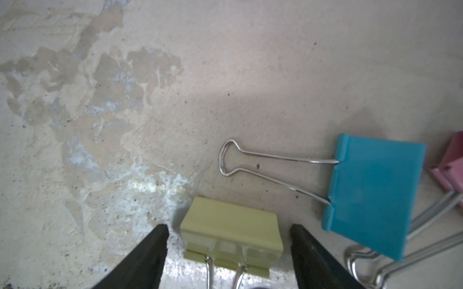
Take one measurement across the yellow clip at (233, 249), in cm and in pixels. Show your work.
Physical size ≈ 5.0 cm
Endpoints: (181, 237), (277, 259)
Size in the image = √((277 - 181)² + (259 - 237)²) = 98 px
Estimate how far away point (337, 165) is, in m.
0.091
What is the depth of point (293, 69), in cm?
9.9
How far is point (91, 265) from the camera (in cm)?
10.9
